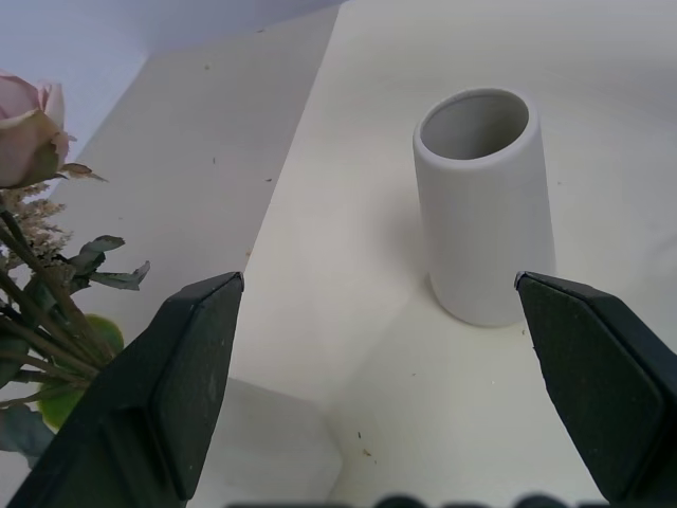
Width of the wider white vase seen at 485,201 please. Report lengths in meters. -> 0.065 meters.
